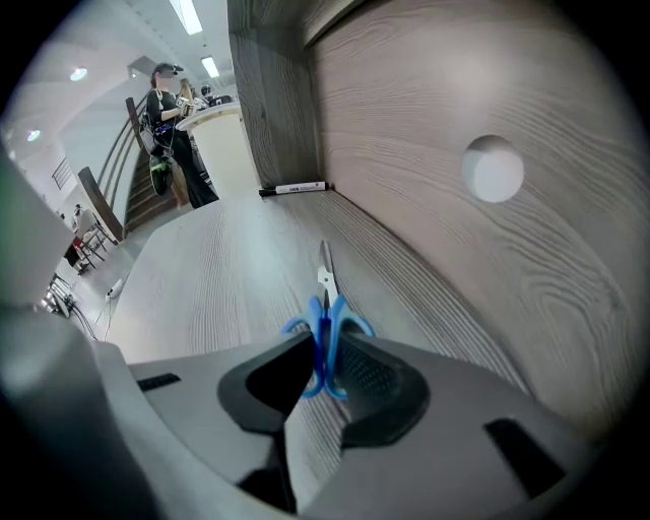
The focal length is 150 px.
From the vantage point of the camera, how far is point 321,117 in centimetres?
22.3

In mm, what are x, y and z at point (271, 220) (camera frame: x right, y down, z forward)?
(-88, -62, 239)

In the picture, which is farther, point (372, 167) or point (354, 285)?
point (372, 167)

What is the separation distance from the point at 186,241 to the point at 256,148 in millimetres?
217

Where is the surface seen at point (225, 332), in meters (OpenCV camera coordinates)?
(-0.096, 0.071, 0.125)

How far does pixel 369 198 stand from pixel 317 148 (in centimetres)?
17.0

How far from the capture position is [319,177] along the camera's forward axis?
0.32 m

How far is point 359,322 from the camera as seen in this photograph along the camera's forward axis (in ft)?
0.39

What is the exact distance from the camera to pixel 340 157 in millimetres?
233

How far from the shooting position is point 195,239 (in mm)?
230

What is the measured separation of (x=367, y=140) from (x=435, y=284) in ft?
0.64

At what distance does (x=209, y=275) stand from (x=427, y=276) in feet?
0.86

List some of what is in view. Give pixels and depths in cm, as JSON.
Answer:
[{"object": "scissors", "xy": [327, 297], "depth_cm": 14.3}]

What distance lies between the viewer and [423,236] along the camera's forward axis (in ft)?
0.51

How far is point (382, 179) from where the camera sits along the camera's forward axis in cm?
17.8

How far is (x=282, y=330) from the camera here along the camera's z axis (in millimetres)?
130

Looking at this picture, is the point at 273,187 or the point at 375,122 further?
the point at 273,187

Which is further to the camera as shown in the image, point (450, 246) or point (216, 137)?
point (216, 137)
